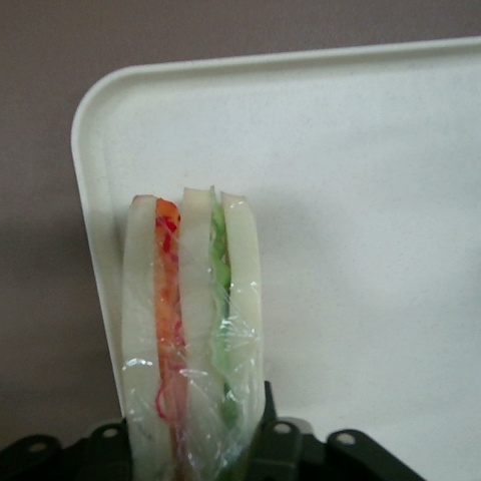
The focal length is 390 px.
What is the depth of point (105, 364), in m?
0.205
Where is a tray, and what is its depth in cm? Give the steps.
Position in the image: (400, 169)
Endpoints: (324, 51), (324, 434)
Apparent size = 434 - 51 = 383 px
Real size ≈ 20.2 cm
Distance from the camera = focal length * real size / apparent size = 390 * 20.2 / 383 = 20.6 cm
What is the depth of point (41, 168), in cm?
18.8
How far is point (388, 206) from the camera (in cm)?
20.2
